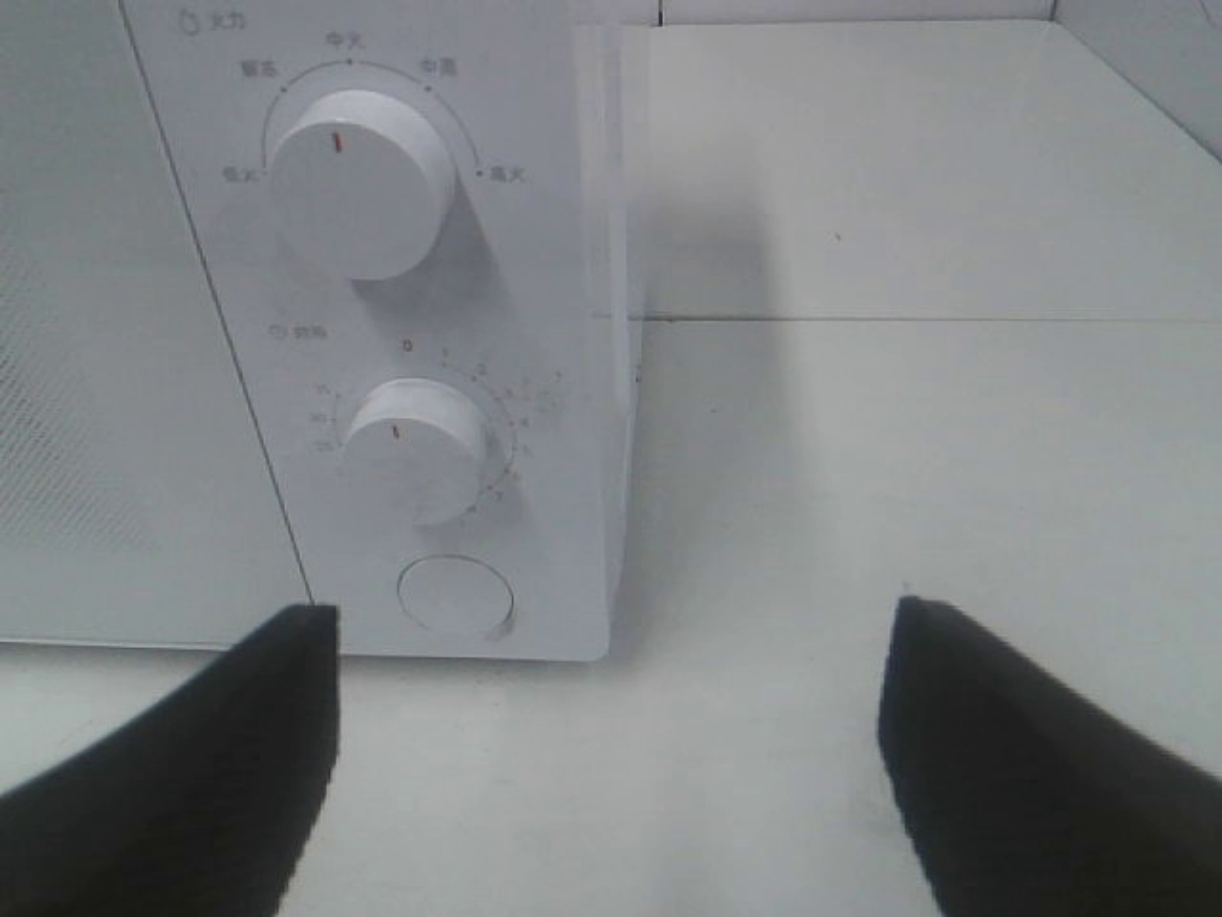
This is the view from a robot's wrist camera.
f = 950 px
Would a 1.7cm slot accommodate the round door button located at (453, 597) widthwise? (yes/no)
no
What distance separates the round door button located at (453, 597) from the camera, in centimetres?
Estimated at 29.2cm.
